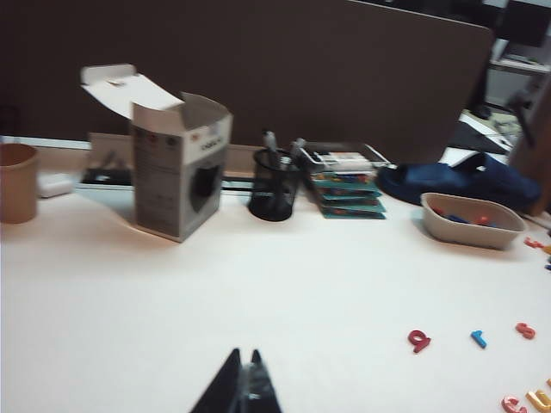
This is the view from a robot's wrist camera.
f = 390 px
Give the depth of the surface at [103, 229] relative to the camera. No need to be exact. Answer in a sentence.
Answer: In this image, the depth of the surface at [103, 229] is roughly 569 millimeters.
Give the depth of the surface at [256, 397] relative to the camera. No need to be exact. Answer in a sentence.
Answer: In this image, the depth of the surface at [256, 397] is roughly 78 millimeters.
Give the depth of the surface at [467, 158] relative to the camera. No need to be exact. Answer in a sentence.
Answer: In this image, the depth of the surface at [467, 158] is roughly 830 millimeters.
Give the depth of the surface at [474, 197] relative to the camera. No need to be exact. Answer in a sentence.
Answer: In this image, the depth of the surface at [474, 197] is roughly 797 millimeters.
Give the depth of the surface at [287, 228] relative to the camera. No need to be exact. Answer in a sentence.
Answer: In this image, the depth of the surface at [287, 228] is roughly 658 millimeters.
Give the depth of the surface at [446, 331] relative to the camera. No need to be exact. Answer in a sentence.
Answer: In this image, the depth of the surface at [446, 331] is roughly 509 millimeters.
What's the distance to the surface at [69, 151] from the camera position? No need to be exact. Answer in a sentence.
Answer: The camera sees the surface at [69, 151] at a depth of 760 millimeters.
